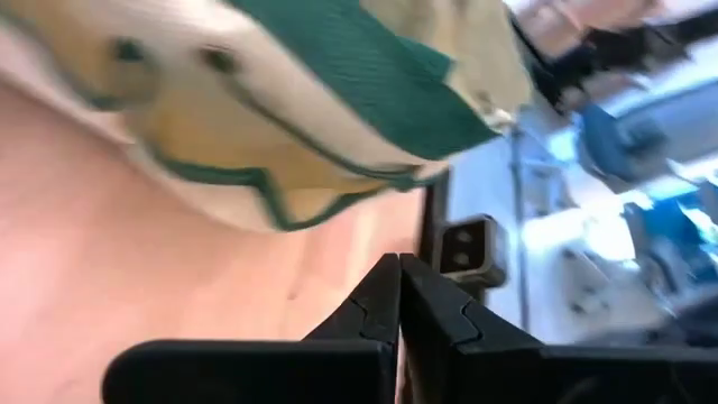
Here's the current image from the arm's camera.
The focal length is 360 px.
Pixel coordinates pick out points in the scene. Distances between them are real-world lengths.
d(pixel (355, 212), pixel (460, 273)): 0.08 m
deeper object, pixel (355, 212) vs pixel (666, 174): pixel (666, 174)
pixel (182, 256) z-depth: 0.17 m
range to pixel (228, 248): 0.18 m
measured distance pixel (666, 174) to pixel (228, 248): 2.80 m
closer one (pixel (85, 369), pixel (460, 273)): pixel (85, 369)
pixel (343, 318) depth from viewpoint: 0.07 m
